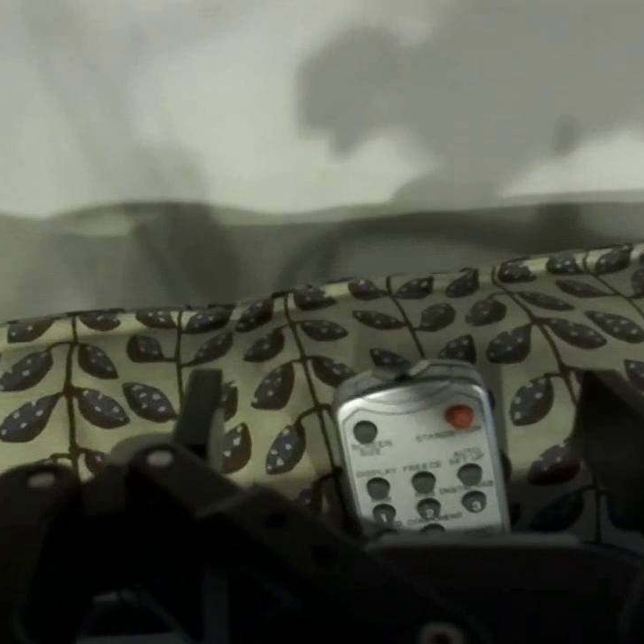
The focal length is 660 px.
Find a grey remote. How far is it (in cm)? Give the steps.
Pixel: (421, 461)
Endpoints: (339, 458), (497, 443)
Span in the image = √((497 - 339)² + (458 - 443)²) = 159 px
Real span ≈ 4.8 cm
Distance = focal length · real span / span in the image = 660 · 4.8 / 159 = 19.9 cm
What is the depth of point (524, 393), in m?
0.23
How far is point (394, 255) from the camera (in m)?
0.33
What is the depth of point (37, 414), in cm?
22.4
